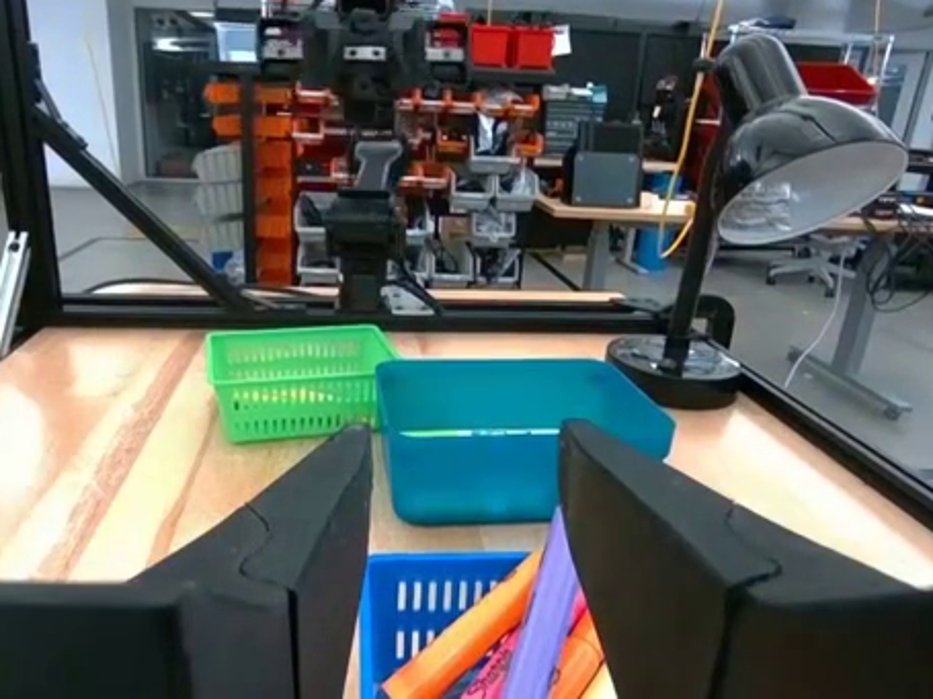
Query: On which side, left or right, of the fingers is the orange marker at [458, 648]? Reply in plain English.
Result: Right.
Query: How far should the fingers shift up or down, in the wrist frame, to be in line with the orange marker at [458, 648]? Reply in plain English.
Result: Moving 154 mm down aligns it.
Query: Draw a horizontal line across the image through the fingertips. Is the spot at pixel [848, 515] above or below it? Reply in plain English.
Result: The spot at pixel [848, 515] appears below the fingertips in the image.
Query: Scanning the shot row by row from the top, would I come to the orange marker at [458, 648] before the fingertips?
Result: No.
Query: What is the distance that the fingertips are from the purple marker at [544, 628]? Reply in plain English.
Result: Around 191 mm to the purple marker at [544, 628].
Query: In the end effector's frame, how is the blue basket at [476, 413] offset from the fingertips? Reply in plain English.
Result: The hand-frame displacement from the fingertips to the blue basket at [476, 413] is 53 mm to the right, 185 mm down and 366 mm forward.
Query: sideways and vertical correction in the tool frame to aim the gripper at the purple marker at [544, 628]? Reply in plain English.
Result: You'd move 49 mm to the right and 148 mm down.
